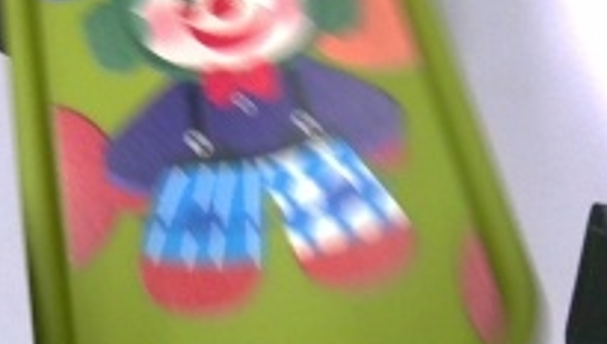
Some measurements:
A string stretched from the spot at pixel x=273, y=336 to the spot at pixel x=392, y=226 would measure 26 millimeters.
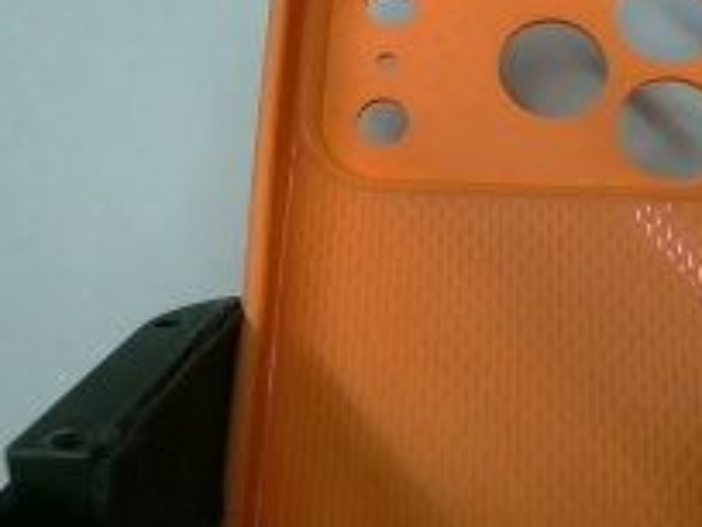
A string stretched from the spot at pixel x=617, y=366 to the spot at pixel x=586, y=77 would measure 67 millimeters.
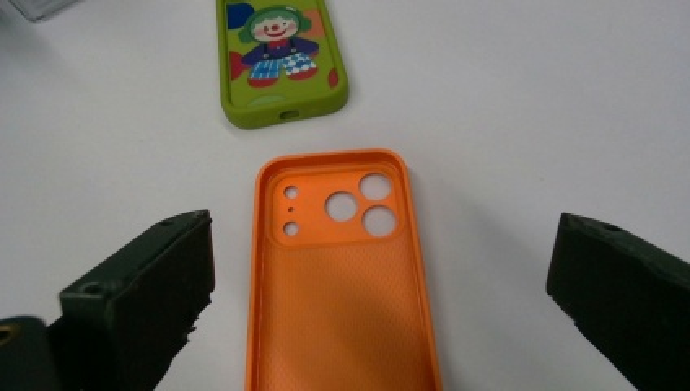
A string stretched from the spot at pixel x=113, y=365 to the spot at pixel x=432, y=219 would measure 144 millimeters.
